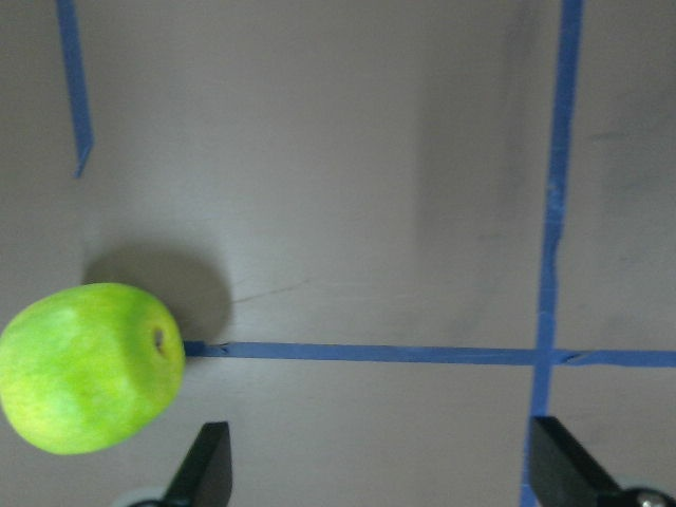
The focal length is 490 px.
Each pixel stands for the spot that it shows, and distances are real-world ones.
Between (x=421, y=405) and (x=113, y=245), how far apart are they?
18.6cm

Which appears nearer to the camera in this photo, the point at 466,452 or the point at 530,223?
the point at 530,223

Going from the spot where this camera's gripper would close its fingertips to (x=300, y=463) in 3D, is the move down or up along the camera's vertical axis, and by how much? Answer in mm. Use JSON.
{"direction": "down", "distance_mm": 63}

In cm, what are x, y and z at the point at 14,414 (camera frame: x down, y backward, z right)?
(7.1, -21.4, -14.3)

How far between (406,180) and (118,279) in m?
0.161

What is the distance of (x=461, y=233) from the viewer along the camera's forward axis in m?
0.245

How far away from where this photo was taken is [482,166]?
0.237m

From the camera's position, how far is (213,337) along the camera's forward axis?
0.268 metres

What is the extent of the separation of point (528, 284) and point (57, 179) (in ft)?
0.811

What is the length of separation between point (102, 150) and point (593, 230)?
247 mm

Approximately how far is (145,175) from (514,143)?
0.600 ft

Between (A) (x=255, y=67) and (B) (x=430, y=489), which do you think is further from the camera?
(B) (x=430, y=489)

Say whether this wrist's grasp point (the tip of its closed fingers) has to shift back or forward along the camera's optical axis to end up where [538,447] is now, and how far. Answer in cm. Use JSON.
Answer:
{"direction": "back", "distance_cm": 2.2}

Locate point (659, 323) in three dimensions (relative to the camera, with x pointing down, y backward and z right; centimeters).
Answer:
(3.6, -25.0, 16.3)

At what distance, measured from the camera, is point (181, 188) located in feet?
0.818

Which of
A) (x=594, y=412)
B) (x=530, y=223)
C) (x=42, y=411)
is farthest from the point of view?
(x=594, y=412)

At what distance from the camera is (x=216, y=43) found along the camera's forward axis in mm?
231

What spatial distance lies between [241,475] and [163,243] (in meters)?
0.144

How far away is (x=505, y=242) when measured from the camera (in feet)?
0.804

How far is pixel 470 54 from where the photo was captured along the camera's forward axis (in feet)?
0.739

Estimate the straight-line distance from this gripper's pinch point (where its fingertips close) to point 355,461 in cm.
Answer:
13.5

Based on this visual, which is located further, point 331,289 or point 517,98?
point 331,289

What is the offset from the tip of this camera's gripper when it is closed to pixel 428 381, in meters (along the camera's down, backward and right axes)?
(0.012, -0.106, 0.036)

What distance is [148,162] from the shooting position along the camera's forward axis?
0.247 metres

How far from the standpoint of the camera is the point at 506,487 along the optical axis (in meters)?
0.278

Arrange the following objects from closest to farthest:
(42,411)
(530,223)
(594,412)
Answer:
(42,411) → (530,223) → (594,412)

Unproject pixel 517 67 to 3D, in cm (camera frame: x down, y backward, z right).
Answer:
(-8.6, -22.5, 8.1)
